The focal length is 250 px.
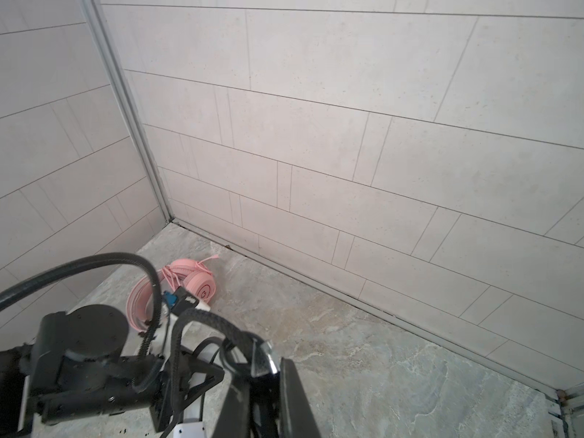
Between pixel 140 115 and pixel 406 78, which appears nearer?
pixel 406 78

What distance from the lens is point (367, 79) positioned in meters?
0.422

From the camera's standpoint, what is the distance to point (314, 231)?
661mm

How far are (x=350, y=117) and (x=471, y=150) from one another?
19.2 cm

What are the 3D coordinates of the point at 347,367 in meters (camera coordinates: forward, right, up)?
(0.573, 0.128, -0.327)

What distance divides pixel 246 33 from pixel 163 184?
57.9 centimetres

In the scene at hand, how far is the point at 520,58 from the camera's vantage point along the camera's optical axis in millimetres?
346

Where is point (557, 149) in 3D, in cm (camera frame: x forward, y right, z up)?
(37.9, 35.1, 8.6)

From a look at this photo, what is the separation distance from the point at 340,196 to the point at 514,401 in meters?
0.551

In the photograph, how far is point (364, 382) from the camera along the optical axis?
55.3 cm

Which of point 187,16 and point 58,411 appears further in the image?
point 187,16

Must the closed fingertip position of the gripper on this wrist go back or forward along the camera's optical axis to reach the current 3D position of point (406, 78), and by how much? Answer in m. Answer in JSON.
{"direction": "forward", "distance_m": 0.312}

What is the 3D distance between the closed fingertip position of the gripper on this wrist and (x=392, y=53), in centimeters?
43.8

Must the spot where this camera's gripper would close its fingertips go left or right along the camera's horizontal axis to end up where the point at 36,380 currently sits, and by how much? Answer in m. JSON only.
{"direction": "left", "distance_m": 0.211}

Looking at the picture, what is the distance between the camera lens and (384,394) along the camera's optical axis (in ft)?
1.775

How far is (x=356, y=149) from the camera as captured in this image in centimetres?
49.3

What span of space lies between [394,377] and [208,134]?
2.323 feet

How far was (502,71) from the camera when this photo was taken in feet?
1.176

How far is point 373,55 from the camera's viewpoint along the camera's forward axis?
40.2 centimetres

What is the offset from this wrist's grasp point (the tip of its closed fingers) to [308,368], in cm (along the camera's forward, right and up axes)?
(47.4, 4.8, -27.2)

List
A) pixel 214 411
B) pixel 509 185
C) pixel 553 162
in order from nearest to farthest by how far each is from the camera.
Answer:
pixel 553 162 → pixel 509 185 → pixel 214 411

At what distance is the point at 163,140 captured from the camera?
2.352ft

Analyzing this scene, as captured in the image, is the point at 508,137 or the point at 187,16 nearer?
the point at 508,137

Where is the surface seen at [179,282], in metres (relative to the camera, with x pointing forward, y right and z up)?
(0.581, -0.284, -0.150)

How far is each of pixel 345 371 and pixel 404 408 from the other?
0.129 metres

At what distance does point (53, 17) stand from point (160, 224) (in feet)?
1.944

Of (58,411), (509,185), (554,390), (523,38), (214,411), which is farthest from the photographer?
(554,390)
